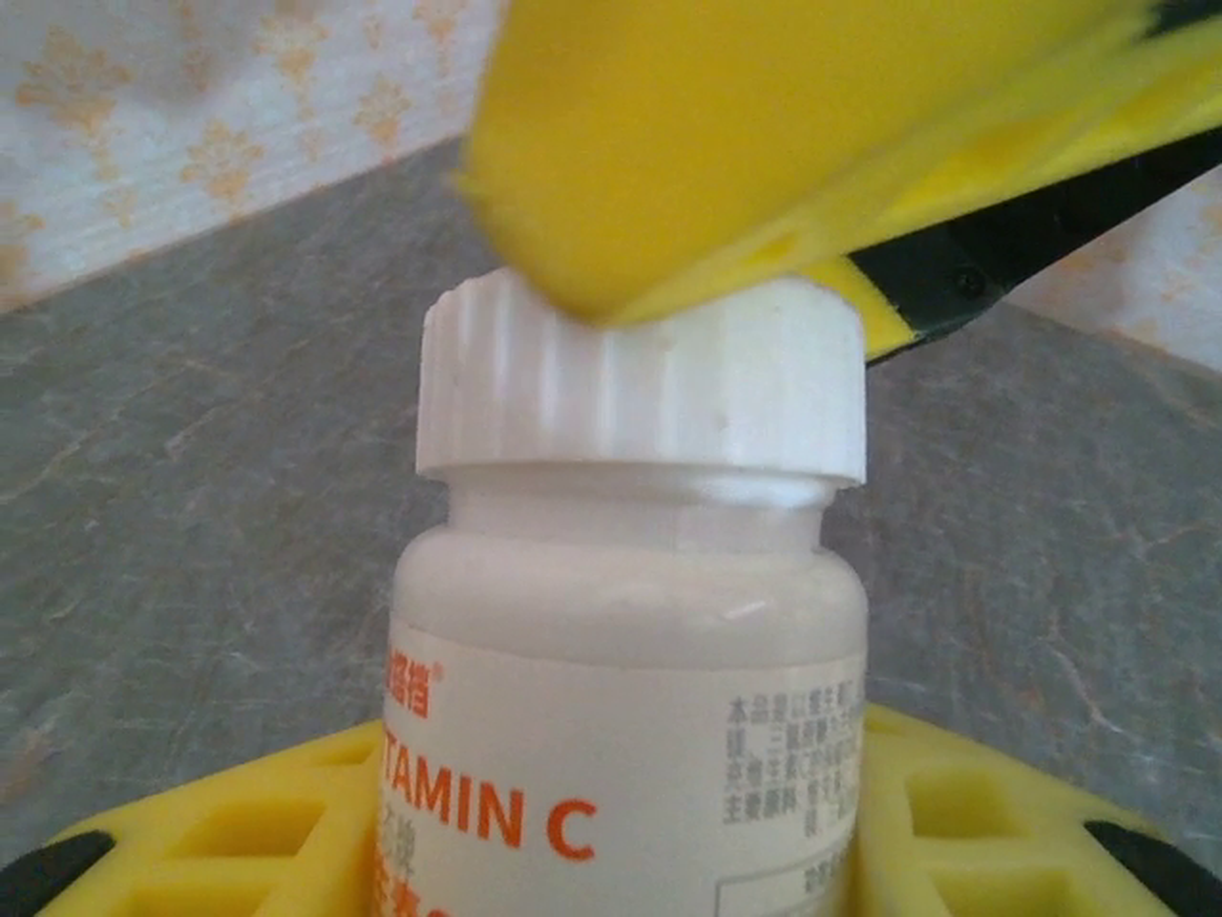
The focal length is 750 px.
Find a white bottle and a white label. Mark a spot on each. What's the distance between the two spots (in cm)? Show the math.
White bottle: at (625, 673), depth ~ 5.3 cm
White label: at (554, 788), depth ~ 5.3 cm
Difference across the image ~ 1.0 cm
Depth difference = 5.3 - 5.3 = 0.0 cm
Distance = sqrt(difference across the image**2 + depth difference**2) = sqrt(1.0**2 + 0.0**2) = 1.0 cm
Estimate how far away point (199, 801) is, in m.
0.067
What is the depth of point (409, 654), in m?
0.061
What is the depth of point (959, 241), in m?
0.129
